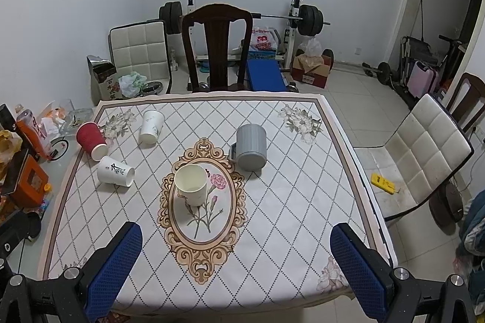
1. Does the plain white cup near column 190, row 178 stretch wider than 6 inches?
Nope
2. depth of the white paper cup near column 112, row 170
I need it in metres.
0.526 metres
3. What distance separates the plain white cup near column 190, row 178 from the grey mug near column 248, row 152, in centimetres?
15.5 centimetres
